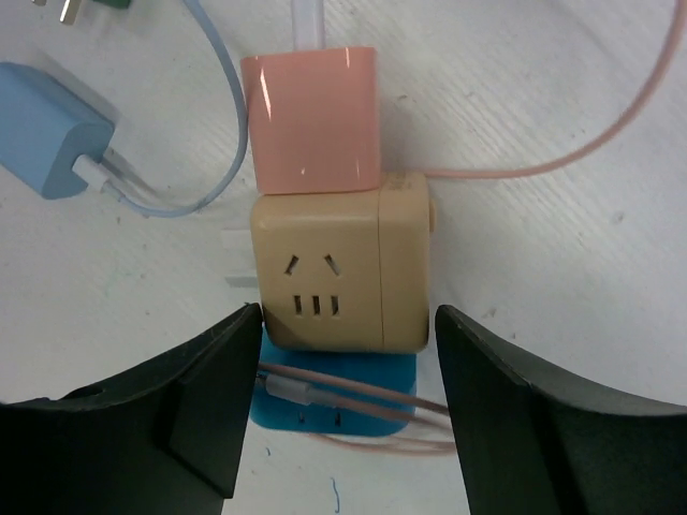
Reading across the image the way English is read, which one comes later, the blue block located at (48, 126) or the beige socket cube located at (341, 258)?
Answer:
the beige socket cube
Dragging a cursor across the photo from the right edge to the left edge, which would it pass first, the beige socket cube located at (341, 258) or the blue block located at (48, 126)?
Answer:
the beige socket cube
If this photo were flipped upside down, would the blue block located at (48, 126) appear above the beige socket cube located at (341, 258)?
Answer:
no
